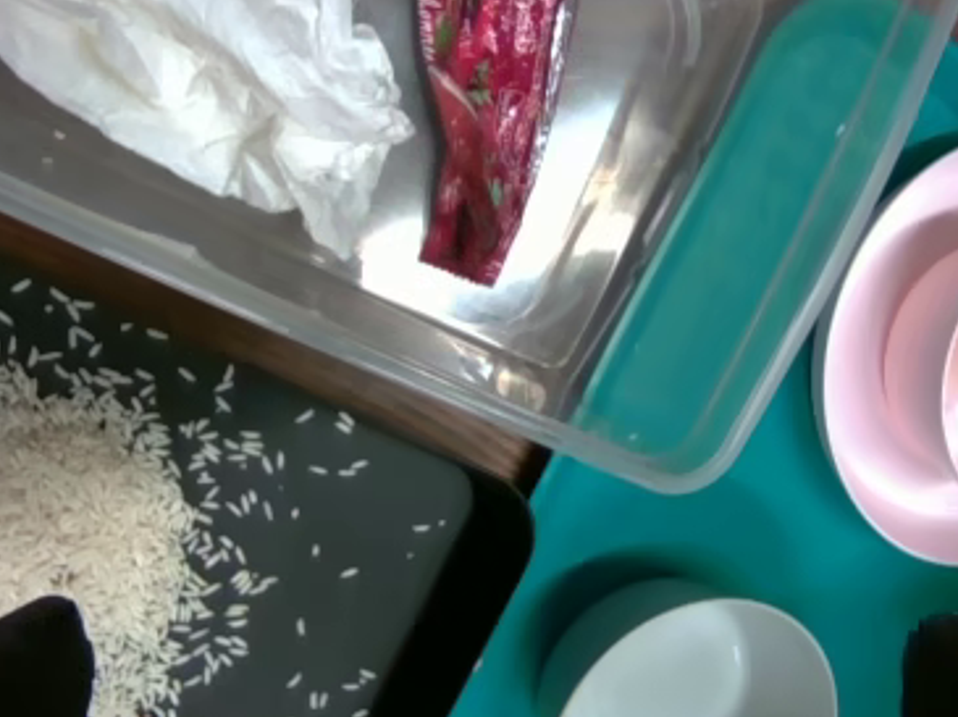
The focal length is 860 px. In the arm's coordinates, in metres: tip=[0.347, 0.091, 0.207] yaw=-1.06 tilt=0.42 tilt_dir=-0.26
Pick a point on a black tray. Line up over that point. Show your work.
Black tray: at (402, 621)
Where the gripper would land: (320, 353)
Gap right in the image ≈ 0.029 m
Gap up in the image ≈ -0.107 m
Image right, in the arm's axes = (cos(yaw), sin(yaw)) = (cos(-1.06), sin(-1.06)) = (0.489, -0.872)
Image up, in the arm's axes = (-sin(yaw), cos(yaw)) = (0.872, 0.489)
Move = gap right × image right + gap up × image up = 0.029 × (0.489, -0.872) + (-0.107) × (0.872, 0.489) = (-0.079, -0.078) m
New position = tip + move = (0.347, 0.091) + (-0.079, -0.078) = (0.268, 0.013) m
Distance to move = √((-0.079)² + (-0.078)²) = 0.111 m
Already lined up (within 0.02 m)? 0.111 ≥ 0.02, so no
